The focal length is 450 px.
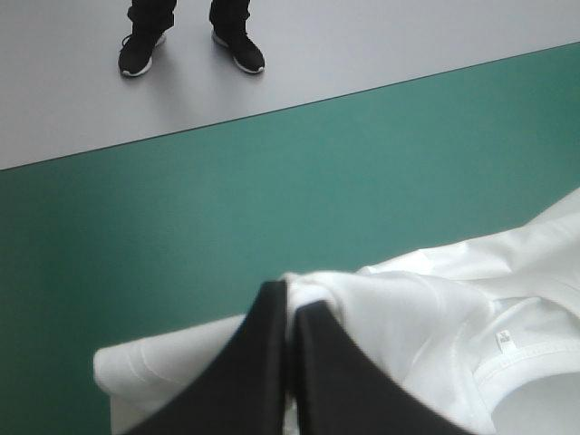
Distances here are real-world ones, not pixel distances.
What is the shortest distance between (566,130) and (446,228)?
0.868ft

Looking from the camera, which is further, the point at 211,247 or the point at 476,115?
the point at 476,115

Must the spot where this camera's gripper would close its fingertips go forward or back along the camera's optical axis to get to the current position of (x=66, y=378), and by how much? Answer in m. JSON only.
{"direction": "forward", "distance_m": 0.261}

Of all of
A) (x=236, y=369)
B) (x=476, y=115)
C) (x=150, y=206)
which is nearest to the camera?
(x=236, y=369)

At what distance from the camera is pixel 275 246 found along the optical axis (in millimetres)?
473

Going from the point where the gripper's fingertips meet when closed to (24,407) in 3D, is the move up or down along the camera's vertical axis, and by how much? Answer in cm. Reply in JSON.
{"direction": "down", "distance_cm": 14.0}

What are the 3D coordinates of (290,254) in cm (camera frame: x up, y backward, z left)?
(-6.2, -47.0, -0.4)

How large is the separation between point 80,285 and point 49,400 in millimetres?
100

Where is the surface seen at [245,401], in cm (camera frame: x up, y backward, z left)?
(-3.0, -6.6, 0.6)

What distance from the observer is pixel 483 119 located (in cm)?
61.6

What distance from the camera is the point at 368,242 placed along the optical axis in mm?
490

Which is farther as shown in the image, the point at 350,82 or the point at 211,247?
the point at 350,82

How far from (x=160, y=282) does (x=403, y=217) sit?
27.4 centimetres

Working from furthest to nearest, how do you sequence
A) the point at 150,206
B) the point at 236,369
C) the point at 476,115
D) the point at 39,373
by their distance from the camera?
the point at 476,115 > the point at 150,206 > the point at 39,373 > the point at 236,369

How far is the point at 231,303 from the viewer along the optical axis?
1.424 ft

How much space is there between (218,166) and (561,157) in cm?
44.7

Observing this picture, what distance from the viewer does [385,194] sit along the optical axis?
528mm

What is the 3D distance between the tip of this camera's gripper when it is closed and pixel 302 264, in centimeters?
34.9

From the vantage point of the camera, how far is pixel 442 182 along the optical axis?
0.548m

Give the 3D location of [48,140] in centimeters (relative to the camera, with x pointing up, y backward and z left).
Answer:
(6.1, -51.0, 26.8)

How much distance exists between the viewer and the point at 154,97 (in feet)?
1.859

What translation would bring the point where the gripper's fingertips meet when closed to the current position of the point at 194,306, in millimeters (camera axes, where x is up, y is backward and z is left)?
(-75, -308, 89)

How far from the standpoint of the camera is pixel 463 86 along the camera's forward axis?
2.119ft

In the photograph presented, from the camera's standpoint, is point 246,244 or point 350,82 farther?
point 350,82

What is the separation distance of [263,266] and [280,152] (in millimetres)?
152

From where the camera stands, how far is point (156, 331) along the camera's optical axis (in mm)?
412

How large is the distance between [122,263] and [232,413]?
41.1cm
